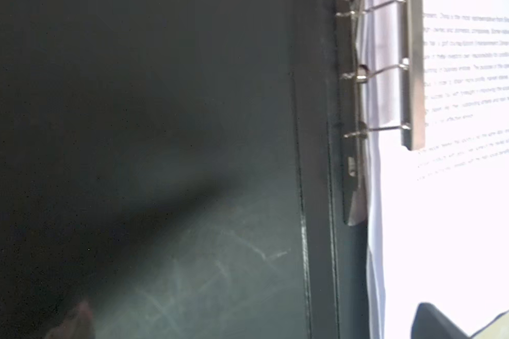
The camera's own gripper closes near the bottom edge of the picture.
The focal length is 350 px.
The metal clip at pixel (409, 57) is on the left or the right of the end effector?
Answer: right
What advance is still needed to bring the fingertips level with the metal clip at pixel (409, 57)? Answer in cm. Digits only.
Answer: 7.3
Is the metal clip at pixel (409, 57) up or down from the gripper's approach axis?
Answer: up
